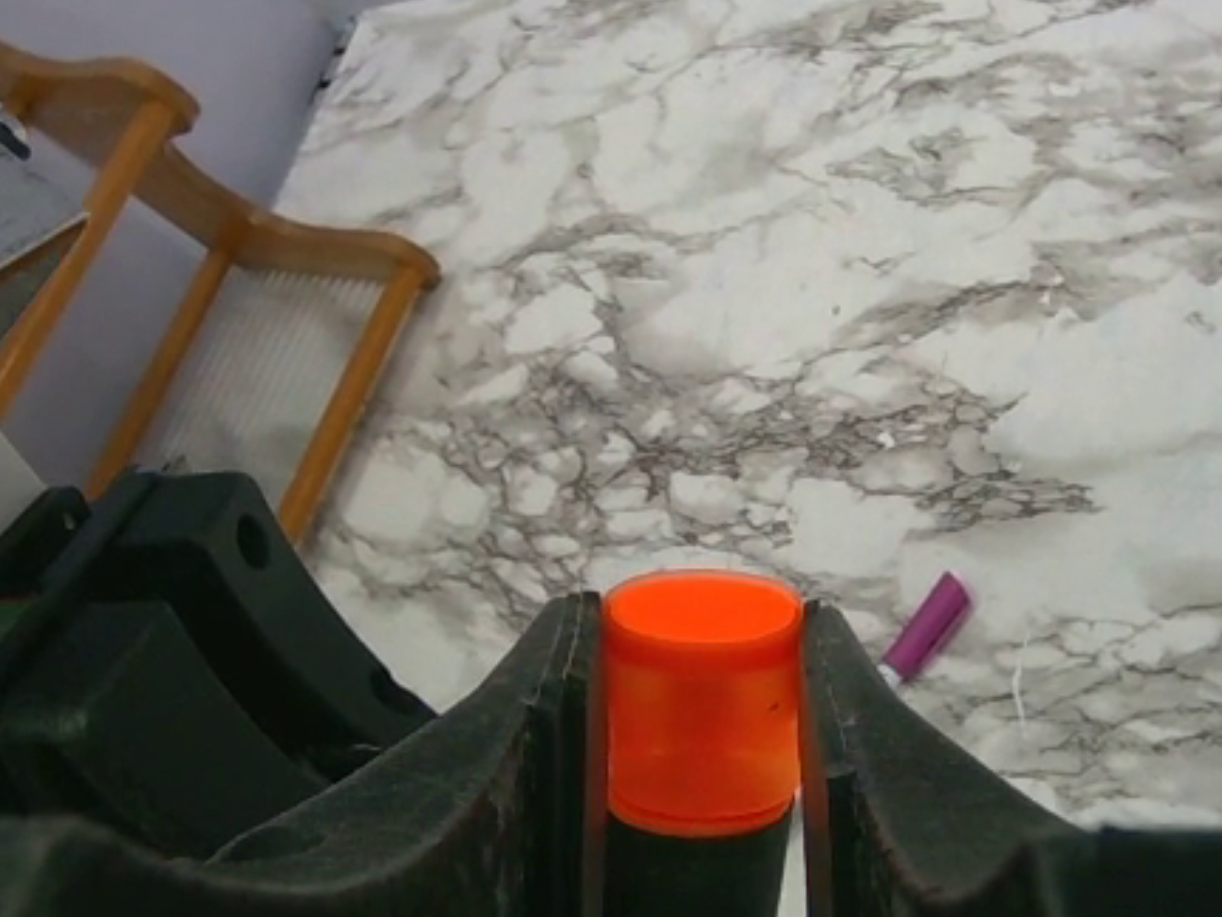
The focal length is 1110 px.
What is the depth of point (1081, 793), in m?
0.372
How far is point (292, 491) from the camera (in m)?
0.565
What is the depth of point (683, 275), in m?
0.543
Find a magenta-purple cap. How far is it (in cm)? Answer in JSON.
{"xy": [943, 612], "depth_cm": 40.8}
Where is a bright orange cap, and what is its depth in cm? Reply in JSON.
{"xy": [702, 646], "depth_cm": 13.4}
